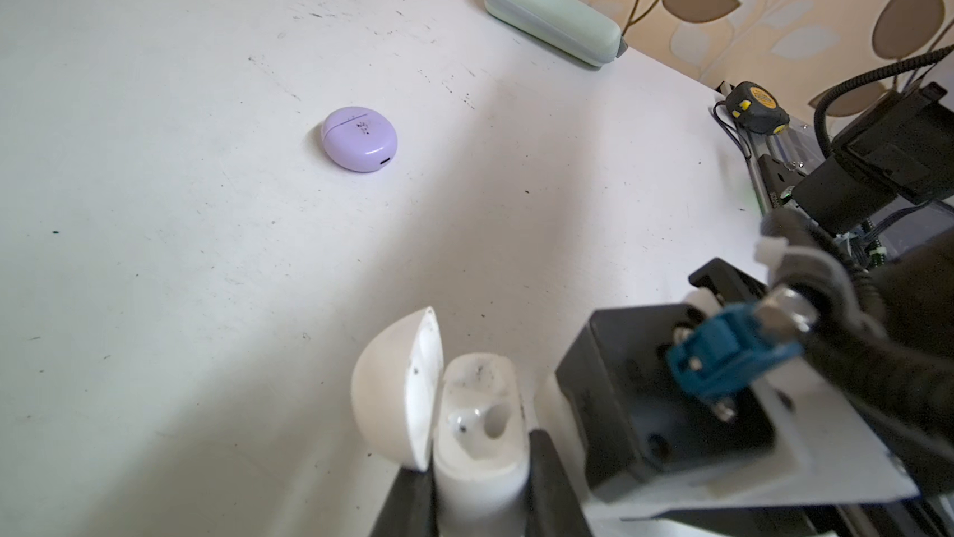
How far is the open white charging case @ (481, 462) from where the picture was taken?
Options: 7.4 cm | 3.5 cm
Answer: 7.4 cm
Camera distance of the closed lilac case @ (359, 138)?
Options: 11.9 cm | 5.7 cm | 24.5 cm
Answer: 24.5 cm
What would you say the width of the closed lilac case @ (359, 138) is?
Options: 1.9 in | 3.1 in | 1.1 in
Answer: 1.9 in
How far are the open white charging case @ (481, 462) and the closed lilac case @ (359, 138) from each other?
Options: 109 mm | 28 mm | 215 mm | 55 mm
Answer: 215 mm
